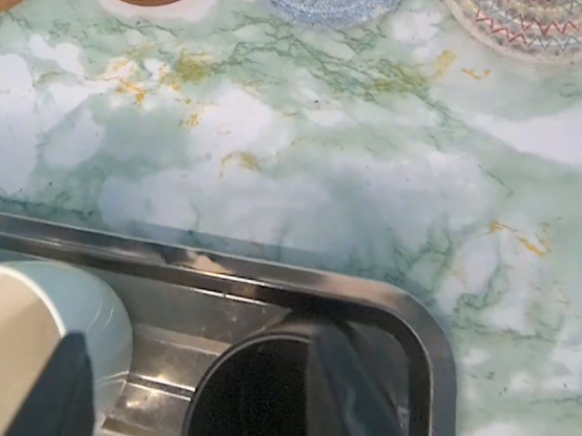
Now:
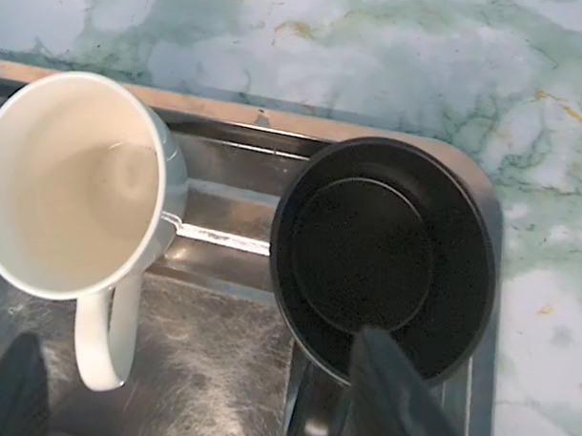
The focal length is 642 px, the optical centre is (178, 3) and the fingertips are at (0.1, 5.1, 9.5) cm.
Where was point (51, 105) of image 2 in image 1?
out of view
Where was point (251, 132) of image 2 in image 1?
[197, 276]
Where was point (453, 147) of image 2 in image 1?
[402, 289]
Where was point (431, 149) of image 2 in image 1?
[376, 295]
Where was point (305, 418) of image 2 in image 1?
out of view
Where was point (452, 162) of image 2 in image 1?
[398, 308]
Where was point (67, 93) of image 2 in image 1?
out of view
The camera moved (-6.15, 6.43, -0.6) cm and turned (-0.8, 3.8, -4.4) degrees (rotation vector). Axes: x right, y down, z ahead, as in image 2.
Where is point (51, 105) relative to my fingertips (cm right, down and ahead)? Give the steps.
Same point in image 1: out of view, so can't triangulate
Depth by eye ≈ 28.7 cm
Right of the camera ≈ -5.7 cm
Down from the camera ≈ 4.2 cm
From the fingertips = (right, down, depth) − fingertips = (-5.7, 4.2, 28.7) − (0.1, 5.1, 9.5) = (-5.8, -0.9, 19.2) cm
Between the fingers? no
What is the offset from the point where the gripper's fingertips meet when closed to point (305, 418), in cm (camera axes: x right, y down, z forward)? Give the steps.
Same point in image 1: out of view, so can't triangulate
Depth by eye ≈ 24.1 cm
Right of the camera ≈ 4.7 cm
Down from the camera ≈ 14.6 cm
From the fingertips = (right, down, depth) − fingertips = (4.7, 14.6, 24.1) − (0.1, 5.1, 9.5) = (4.6, 9.5, 14.6) cm
Between the fingers? no
